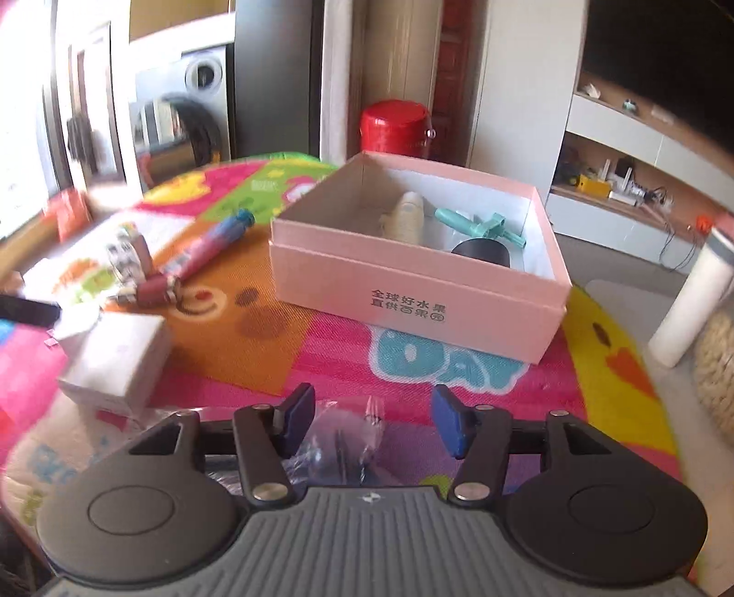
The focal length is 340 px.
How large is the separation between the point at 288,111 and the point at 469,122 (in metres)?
0.878

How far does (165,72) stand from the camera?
38.66 inches

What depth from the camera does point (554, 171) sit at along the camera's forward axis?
143.5 cm

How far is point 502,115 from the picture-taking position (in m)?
1.337

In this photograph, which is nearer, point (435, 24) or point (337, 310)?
point (337, 310)

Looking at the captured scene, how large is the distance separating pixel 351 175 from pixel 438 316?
0.633ft

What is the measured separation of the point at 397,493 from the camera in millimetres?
55

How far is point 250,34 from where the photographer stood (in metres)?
0.899

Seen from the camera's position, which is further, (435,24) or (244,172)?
(435,24)

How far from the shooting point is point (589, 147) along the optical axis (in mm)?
1529

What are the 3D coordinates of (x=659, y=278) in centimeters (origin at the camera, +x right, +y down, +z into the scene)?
(169.0, -18.2, 147.3)

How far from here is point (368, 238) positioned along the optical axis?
209mm

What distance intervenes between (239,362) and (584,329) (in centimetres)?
28.8

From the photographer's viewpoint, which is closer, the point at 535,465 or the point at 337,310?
the point at 535,465

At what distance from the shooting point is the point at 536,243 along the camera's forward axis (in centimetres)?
27.9

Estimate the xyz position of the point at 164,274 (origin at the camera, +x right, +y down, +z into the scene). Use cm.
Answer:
(-19.0, -3.2, 27.2)

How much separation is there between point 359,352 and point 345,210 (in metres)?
0.170

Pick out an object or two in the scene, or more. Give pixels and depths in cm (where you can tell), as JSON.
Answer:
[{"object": "pink-blue tube", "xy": [211, 248], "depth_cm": 29.7}, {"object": "white cylinder", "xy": [693, 299]}, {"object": "flat white box", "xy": [115, 363], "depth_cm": 16.7}, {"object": "red bin", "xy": [397, 126], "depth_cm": 103.6}, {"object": "cream bottle", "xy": [406, 216], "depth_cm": 33.1}, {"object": "pink open box", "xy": [413, 276], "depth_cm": 21.2}]
